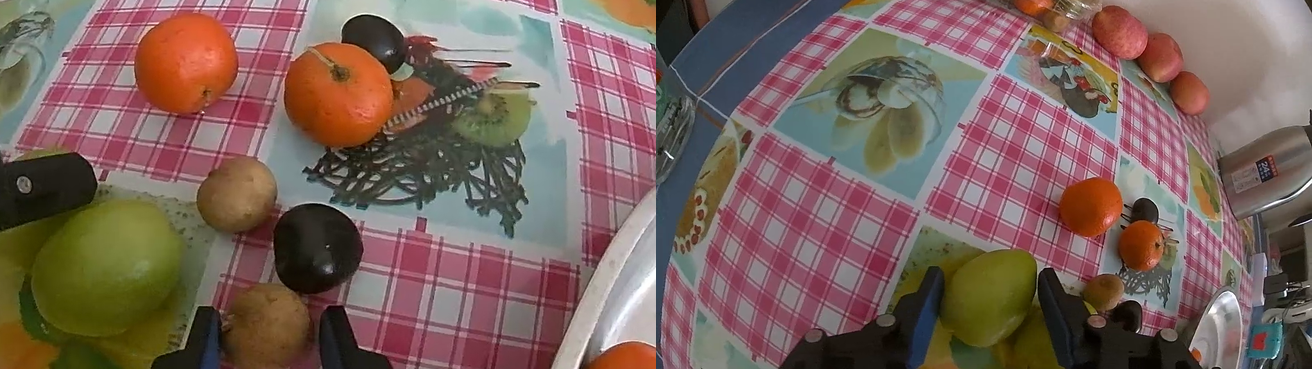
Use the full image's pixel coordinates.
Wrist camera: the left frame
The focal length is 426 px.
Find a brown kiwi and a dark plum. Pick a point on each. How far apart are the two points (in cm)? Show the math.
Brown kiwi: pixel (268, 327), depth ≈ 11.0 cm
Dark plum: pixel (318, 247), depth ≈ 11.9 cm
Offset in the image plane ≈ 2.5 cm
Depth offset = 11.9 − 11.0 = 0.9 cm
Straight-line distance = √(offset in the image plane² + depth offset²) = √(2.5² + 0.9²) = 2.7 cm
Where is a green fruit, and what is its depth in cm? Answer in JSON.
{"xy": [107, 266], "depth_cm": 11.5}
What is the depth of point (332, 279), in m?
0.120
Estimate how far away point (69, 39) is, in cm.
20.8
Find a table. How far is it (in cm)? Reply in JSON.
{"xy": [441, 303], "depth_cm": 12.4}
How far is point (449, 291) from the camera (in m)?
0.125
